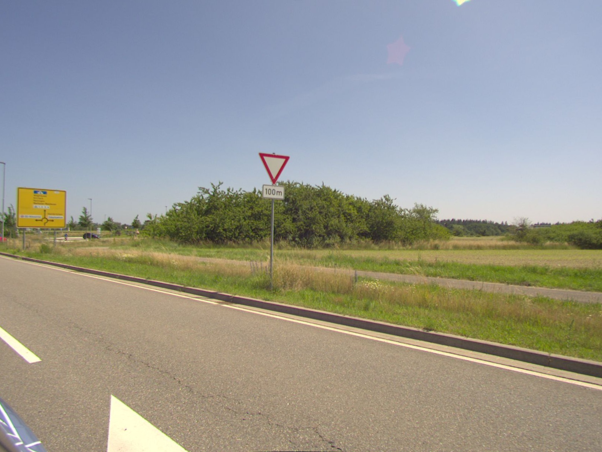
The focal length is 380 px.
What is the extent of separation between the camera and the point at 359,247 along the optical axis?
46.6m

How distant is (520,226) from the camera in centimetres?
5832

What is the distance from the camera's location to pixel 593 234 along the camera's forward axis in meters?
58.9

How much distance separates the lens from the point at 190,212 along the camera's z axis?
133ft

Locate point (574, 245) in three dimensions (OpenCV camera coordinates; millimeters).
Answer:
(41689, 2944, 57365)

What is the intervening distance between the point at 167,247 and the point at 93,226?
2897cm

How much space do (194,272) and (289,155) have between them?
6.06 meters

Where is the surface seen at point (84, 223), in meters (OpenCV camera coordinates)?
(-32.90, -0.41, 56.93)

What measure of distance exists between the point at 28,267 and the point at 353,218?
1447 inches

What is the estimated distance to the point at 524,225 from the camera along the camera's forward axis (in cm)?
5913

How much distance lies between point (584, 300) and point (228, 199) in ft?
124

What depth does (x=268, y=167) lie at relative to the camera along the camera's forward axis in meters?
9.07

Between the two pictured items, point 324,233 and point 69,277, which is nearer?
point 69,277

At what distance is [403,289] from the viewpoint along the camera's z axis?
1018 cm

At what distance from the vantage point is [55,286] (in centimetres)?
1097

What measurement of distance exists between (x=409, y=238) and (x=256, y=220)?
20432 millimetres

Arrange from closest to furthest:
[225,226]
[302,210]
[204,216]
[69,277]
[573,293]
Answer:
[573,293] → [69,277] → [225,226] → [204,216] → [302,210]

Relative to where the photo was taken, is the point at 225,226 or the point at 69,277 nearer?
the point at 69,277

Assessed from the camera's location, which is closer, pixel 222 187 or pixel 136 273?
pixel 136 273

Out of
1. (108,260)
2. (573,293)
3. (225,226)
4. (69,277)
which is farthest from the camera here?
(225,226)

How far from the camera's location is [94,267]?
1586 centimetres

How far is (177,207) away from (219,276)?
34623 mm

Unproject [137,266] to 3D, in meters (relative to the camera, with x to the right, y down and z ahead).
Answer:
(-6.97, 1.66, 15.96)
